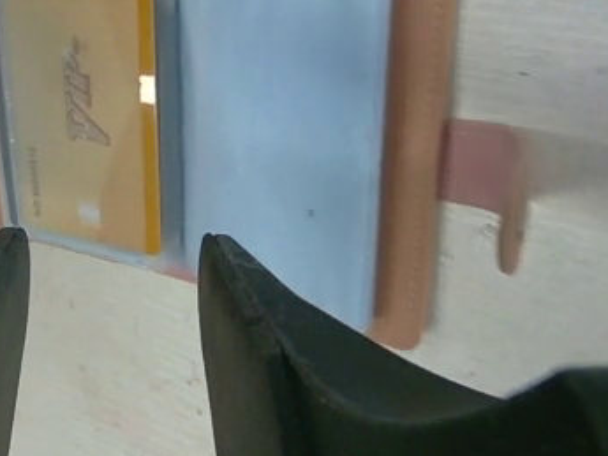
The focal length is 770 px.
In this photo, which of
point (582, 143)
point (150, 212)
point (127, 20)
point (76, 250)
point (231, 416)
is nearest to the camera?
point (231, 416)

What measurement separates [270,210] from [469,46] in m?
0.07

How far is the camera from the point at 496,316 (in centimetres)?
21.5

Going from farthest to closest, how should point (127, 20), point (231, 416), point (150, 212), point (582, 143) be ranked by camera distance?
point (150, 212)
point (127, 20)
point (582, 143)
point (231, 416)

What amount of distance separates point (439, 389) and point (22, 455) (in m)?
0.29

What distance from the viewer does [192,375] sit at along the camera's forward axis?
10.53 inches

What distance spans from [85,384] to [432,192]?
0.16 meters

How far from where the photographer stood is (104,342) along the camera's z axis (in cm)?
27.9

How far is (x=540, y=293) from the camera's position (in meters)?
0.21

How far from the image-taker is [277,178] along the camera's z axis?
0.21 metres

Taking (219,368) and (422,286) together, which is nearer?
(219,368)

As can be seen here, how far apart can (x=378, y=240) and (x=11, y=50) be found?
12.8 centimetres

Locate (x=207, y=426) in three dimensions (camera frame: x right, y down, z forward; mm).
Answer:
(-35, 69, 274)

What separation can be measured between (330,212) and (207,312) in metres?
0.09

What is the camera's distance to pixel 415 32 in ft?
0.63

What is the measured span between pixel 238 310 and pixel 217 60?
0.12 meters

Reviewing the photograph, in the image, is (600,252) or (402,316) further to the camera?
(402,316)

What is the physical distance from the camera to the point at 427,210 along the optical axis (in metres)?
0.21

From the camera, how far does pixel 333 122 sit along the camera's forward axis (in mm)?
197

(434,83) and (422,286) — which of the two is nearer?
(434,83)

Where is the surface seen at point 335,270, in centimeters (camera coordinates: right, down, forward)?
(0.7, 1.1, 21.5)

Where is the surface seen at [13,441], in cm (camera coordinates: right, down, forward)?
(-12.7, 9.5, 32.7)

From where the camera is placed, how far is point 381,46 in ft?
0.62
